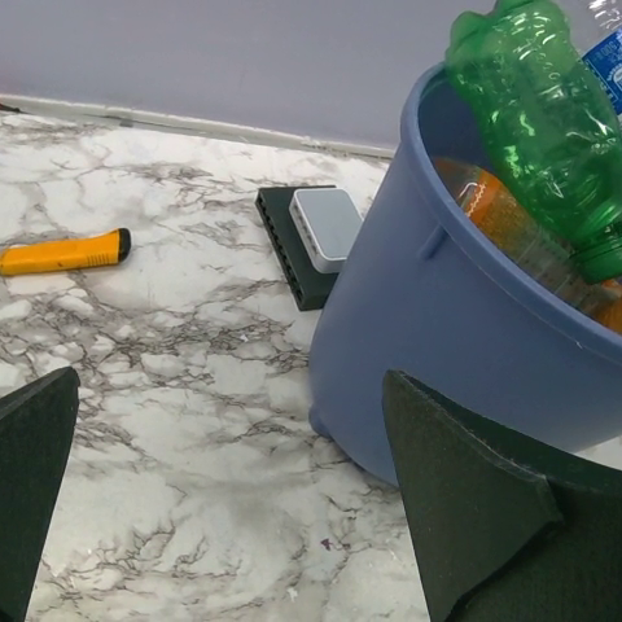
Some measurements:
Query: How far forward along the gripper's axis does the green bottle sit relative to the gripper's fingertips? Give it in meters. A rough figure will do. Just the number.
Result: 0.15
Query: How far is the green bottle displaced sideways from the gripper fingers? Give it in meters. A rough figure will do. Just the number. Use signs: + is right.
Result: 0.15
